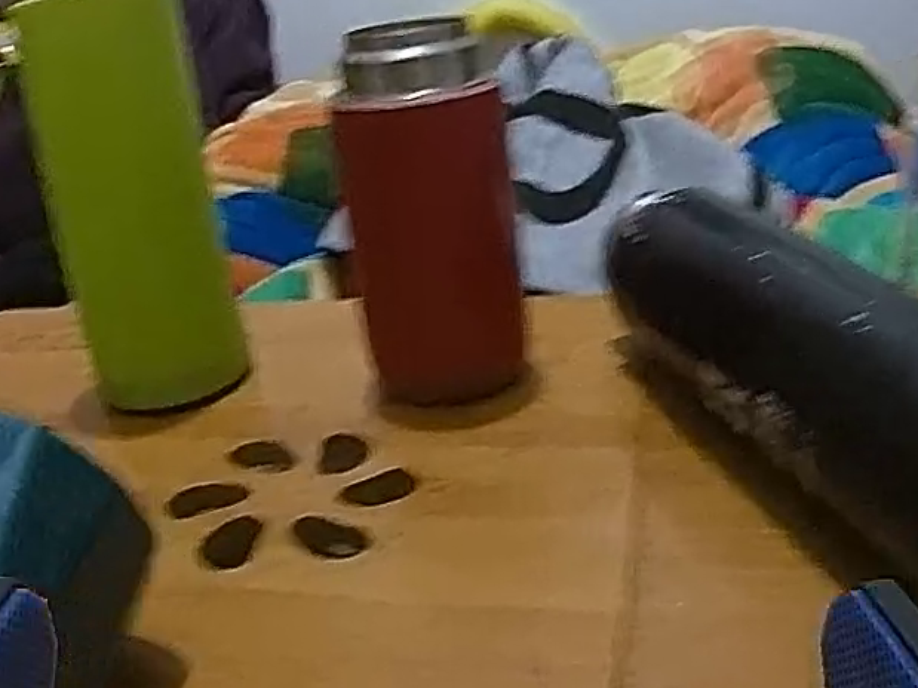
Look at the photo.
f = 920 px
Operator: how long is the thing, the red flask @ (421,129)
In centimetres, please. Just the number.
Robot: 13.1
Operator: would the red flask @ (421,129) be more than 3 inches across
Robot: no
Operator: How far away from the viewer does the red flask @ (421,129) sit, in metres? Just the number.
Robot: 0.284
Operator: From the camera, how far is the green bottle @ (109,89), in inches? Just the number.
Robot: 11.8
